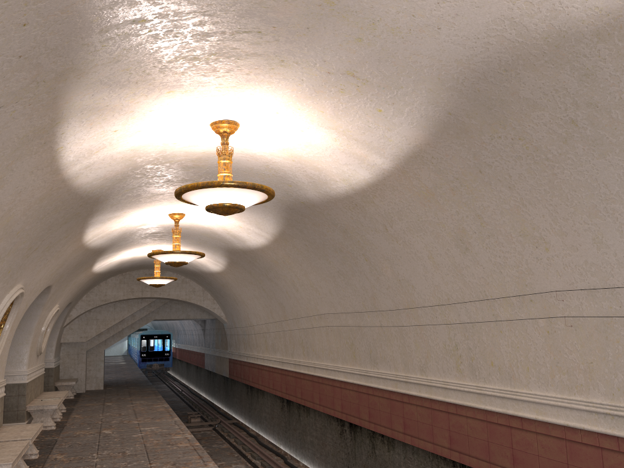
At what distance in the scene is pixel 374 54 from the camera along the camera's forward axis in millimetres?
4432

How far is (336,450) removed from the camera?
11013 mm

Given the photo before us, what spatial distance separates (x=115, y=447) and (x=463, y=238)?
7.27 m

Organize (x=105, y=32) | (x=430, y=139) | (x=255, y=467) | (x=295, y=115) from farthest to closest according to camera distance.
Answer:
(x=255, y=467) → (x=295, y=115) → (x=430, y=139) → (x=105, y=32)

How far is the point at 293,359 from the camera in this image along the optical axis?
525 inches

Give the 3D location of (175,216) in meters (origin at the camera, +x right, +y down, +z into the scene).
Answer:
(-2.43, -0.32, 10.45)

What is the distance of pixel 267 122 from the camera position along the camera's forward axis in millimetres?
6002

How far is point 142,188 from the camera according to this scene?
8196mm

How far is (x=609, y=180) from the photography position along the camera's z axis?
4.23m

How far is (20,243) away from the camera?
6.80 meters

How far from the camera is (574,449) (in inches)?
207

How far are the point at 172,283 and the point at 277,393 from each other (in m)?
6.75

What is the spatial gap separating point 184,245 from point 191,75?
979 centimetres

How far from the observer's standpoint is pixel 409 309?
7.85 m

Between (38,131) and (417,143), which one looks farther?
(417,143)

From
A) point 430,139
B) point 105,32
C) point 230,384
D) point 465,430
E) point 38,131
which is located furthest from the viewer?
point 230,384

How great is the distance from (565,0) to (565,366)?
3.31 metres

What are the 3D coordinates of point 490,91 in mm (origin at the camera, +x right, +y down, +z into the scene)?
(1316, -1050, 4345)

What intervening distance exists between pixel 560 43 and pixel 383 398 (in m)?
6.45

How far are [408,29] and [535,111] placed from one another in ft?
3.62

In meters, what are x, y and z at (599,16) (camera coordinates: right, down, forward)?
(1.63, -1.23, 3.36)

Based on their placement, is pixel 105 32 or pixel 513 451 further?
pixel 513 451
